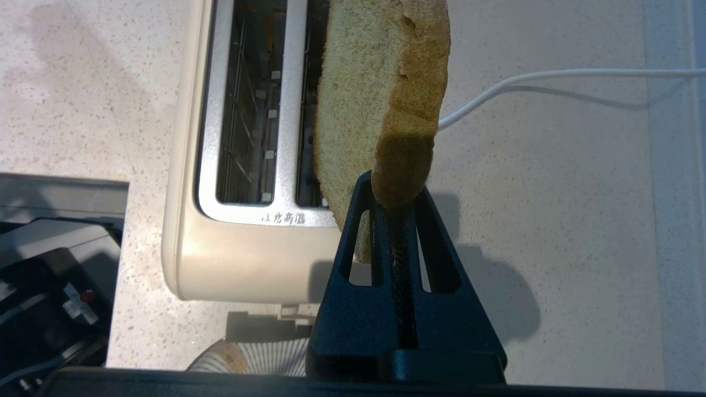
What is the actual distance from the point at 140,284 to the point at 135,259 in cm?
2.4

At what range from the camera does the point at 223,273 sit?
18.6 cm

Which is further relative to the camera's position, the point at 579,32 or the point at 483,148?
the point at 579,32

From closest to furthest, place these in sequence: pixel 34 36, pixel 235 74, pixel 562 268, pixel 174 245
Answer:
pixel 174 245 < pixel 235 74 < pixel 34 36 < pixel 562 268

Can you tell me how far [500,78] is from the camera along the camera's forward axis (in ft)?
1.371

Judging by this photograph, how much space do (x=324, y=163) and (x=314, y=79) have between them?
0.074m

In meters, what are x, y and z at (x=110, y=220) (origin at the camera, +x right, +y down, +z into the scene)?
(-0.749, 0.061, 1.080)

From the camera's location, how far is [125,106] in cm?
33.9

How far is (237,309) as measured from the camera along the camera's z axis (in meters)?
0.199

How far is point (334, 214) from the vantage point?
0.520 feet

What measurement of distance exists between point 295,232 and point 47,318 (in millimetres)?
972

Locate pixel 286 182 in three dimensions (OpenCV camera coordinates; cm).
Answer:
(-3.8, -1.0, 19.8)

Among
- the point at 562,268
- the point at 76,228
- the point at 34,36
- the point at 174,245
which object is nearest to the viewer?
the point at 174,245

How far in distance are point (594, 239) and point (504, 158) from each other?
0.145 metres

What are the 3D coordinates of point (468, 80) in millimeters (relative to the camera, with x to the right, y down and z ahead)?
(129, -138, 410)

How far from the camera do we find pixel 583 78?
440 millimetres

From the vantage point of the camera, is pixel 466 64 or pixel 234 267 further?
pixel 466 64

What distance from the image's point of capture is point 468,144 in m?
0.400

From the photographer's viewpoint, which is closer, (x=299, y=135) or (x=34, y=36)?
(x=299, y=135)

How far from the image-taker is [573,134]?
0.428m

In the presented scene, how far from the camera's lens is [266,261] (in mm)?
189

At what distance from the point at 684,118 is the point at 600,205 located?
0.465ft

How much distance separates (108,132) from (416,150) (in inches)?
13.92
